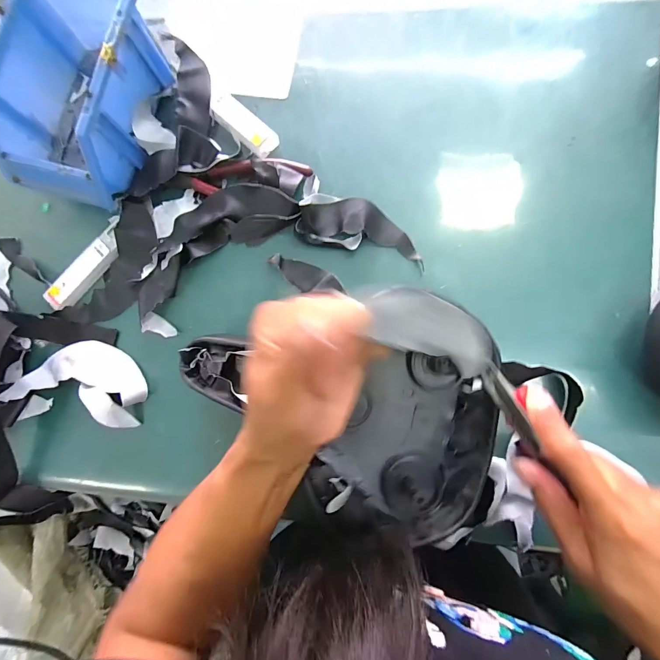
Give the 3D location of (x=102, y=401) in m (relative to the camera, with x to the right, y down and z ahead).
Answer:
(-0.208, 0.065, 0.295)

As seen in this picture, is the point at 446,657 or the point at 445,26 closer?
the point at 446,657

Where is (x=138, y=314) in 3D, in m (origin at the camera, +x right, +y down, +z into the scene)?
(-0.186, -0.015, 0.314)

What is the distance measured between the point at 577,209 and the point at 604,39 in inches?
6.61

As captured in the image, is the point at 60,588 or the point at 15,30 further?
the point at 60,588

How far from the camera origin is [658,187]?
1.004 ft

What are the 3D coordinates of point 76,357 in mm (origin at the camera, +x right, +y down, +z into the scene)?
(-243, 26, 309)

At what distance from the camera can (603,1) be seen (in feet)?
1.067

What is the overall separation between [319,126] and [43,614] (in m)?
0.947

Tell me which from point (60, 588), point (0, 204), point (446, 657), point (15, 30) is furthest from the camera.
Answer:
point (60, 588)

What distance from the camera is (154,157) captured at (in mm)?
323

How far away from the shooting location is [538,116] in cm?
32.1

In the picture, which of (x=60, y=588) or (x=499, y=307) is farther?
(x=60, y=588)

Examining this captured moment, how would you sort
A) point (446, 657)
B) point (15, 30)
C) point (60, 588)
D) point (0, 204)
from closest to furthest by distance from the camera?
1. point (446, 657)
2. point (15, 30)
3. point (0, 204)
4. point (60, 588)

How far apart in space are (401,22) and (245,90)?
0.560 ft

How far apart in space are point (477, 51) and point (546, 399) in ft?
1.095

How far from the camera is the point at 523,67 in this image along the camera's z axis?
1.067 ft

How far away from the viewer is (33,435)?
316mm

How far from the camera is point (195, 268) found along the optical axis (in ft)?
1.050

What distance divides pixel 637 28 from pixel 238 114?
1.256 ft

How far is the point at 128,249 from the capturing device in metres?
0.320

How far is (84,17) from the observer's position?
317mm

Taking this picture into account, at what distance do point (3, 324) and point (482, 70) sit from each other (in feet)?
1.652
